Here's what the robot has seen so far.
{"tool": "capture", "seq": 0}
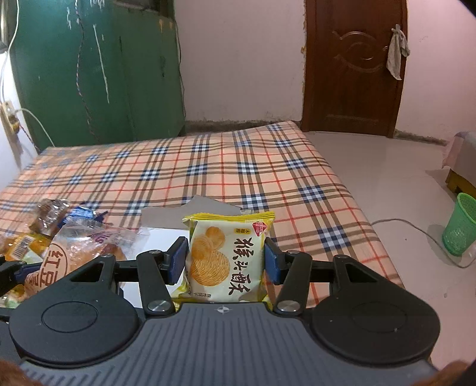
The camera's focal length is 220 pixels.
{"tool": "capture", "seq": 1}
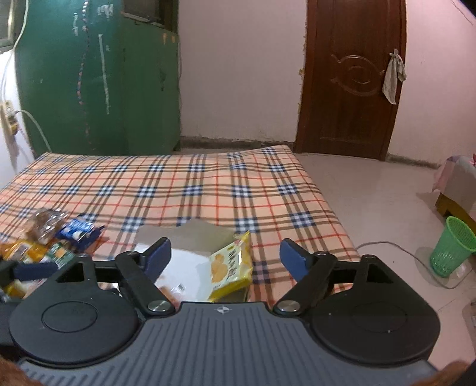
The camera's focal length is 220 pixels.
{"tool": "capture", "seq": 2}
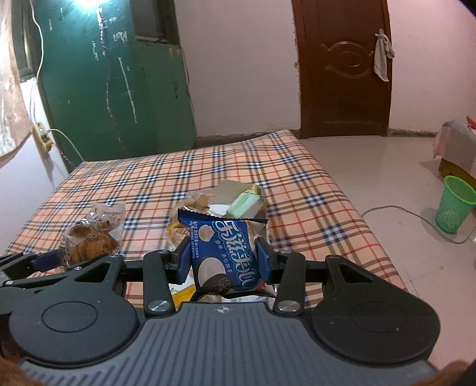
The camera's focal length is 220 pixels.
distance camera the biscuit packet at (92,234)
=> 0.17 m
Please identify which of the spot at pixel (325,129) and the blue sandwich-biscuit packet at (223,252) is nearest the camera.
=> The blue sandwich-biscuit packet at (223,252)
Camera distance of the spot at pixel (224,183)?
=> 0.46 m
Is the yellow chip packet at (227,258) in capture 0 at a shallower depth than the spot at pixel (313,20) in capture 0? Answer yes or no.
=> Yes
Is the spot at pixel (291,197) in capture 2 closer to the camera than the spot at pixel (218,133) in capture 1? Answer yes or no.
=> Yes
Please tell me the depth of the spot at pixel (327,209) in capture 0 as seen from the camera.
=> 0.31 m
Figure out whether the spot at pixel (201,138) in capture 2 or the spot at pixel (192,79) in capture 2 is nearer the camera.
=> The spot at pixel (192,79) in capture 2
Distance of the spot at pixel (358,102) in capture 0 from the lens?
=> 1.39 m
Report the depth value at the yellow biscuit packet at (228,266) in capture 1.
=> 0.24 m
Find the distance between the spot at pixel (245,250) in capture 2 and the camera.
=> 0.12 m
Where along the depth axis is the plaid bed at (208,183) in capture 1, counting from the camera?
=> 0.46 m
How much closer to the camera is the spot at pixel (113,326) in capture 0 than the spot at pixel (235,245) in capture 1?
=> 0.22 m
